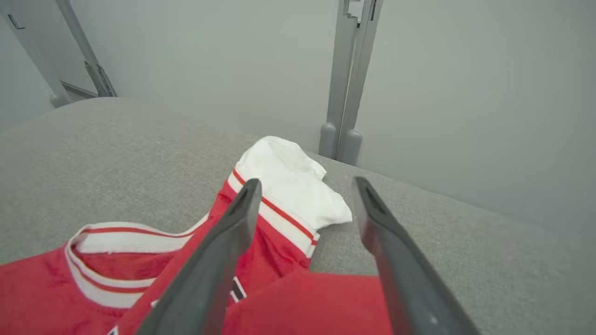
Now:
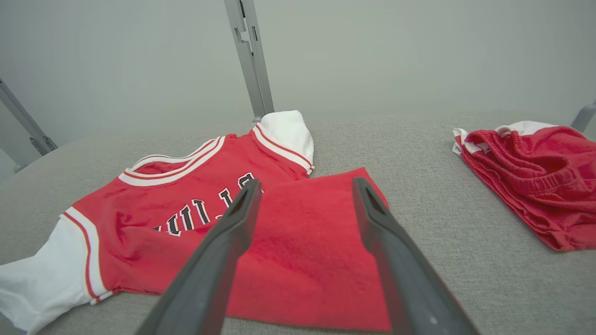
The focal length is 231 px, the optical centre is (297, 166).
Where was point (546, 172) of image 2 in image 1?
out of view
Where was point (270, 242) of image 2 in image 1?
out of view
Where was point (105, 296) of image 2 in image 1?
out of view
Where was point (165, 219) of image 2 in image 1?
out of view
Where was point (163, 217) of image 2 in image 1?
out of view
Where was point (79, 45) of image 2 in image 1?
out of view
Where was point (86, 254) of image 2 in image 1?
out of view
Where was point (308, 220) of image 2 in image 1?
out of view
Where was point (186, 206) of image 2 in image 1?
out of view
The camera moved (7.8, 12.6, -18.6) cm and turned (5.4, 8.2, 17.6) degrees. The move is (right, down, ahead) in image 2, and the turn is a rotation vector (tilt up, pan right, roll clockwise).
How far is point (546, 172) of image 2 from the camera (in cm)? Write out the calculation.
In image 1: out of view, so can't triangulate
Depth ~ 21.1 cm
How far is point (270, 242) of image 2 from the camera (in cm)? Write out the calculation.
In image 1: out of view, so can't triangulate
Depth ~ 19.5 cm
